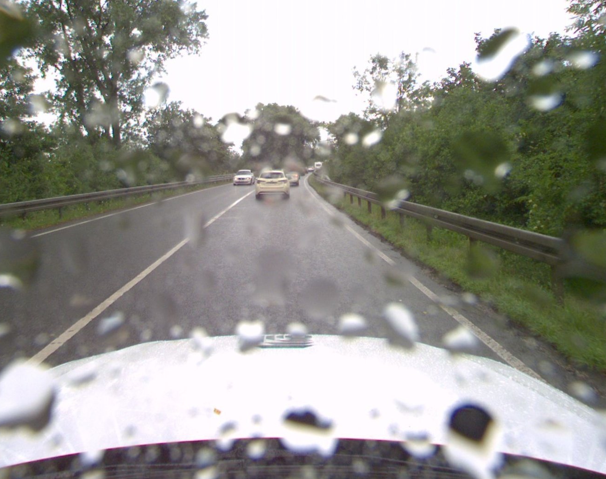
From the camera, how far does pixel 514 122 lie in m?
13.0

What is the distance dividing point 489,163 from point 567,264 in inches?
220

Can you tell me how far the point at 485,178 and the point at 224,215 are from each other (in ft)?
26.6

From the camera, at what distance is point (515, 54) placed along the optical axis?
13.0m

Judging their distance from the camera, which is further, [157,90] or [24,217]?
[157,90]

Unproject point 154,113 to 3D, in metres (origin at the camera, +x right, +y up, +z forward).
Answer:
(-16.47, 13.63, 46.91)

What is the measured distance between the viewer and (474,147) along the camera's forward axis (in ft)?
32.8

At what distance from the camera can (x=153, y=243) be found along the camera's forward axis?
9.28 metres

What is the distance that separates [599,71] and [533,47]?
28.9 feet

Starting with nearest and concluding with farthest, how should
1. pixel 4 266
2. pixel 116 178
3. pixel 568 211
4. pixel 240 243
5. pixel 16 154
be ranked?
pixel 568 211 < pixel 4 266 < pixel 240 243 < pixel 16 154 < pixel 116 178

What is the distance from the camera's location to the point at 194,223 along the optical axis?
12.7 metres

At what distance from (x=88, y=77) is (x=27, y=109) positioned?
24.2 meters

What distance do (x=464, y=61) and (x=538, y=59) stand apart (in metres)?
8.56

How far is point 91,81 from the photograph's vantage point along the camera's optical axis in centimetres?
3794

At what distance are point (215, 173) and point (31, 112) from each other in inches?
1287

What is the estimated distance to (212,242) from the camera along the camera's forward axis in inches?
369

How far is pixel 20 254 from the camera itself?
8235 millimetres

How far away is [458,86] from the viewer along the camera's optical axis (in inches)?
764

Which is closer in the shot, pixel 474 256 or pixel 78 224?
pixel 474 256

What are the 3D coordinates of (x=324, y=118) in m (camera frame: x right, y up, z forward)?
(2.50, 14.85, 54.63)

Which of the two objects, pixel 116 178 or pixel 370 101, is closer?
pixel 116 178

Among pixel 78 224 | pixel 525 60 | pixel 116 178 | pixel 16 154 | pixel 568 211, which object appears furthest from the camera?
pixel 116 178

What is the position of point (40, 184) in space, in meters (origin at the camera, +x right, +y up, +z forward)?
(-10.12, 2.04, 16.36)
